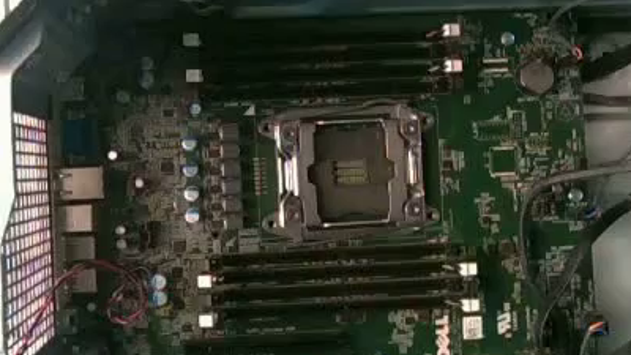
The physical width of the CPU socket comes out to 3.3 inches.
